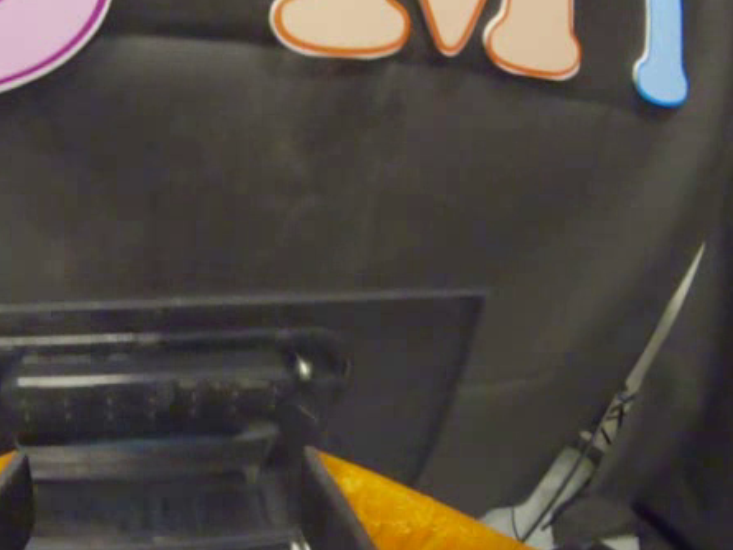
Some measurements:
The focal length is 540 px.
Depth estimate for the point at (x=160, y=106), please. Report lengths in centimetres. Leave out the unit. Answer: 33.5
Please tell me the depth of the point at (x=462, y=254) as seen from the camera. Report lengths in centimetres. Leave out the unit. Answer: 51.8
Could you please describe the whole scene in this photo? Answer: The view shows a dark, smooth surface with parts of colourful outlined shapes, in purple, peach and blue, along the top edge. A glossy black object with a ridge-like bar is at the lower left, and something bright orange is at the bottom. On the right, a slender, pointed grey-white object rises diagonally, with dark cord-like lines near its lower part.
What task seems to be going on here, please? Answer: It isn't clear what task is under way, as the photo doesn't plainly show anything being held or moved.
Please report the distance between the lens and the point at (x=137, y=382). Report lengths in centimetres. Leave out the unit. Answer: 20.8
I want to know how far the point at (x=137, y=382) is from the point at (x=117, y=346). Report lengths in centimetres. Leave out the unit. Answer: 2.0
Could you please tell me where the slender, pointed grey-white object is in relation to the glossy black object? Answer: The slender, pointed object is to the right of the glossy black object.
